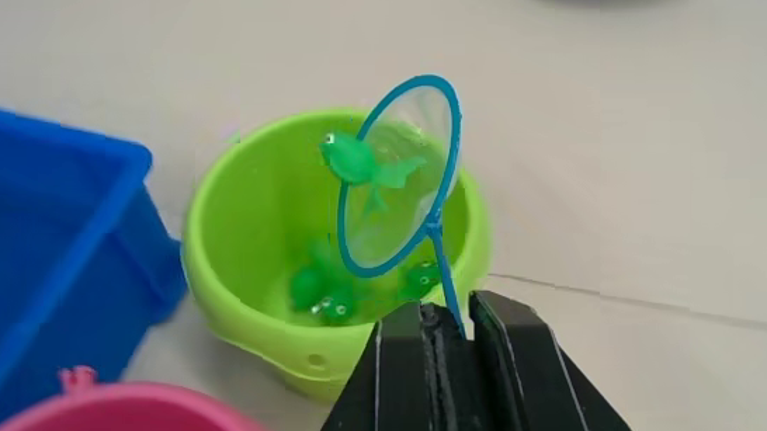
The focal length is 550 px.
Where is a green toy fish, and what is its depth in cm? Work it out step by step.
Location: (350, 156)
Opposite edges: (325, 161), (405, 185)
Span in the image = √((405 − 325)² + (185 − 161)²) = 84 px
Physical span ≈ 3.1 cm
Distance from the camera = focal length × physical span / span in the image = 550 × 3.1 / 84 = 20.3 cm
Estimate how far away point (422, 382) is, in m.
0.066
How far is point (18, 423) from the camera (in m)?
0.164
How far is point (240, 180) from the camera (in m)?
0.239
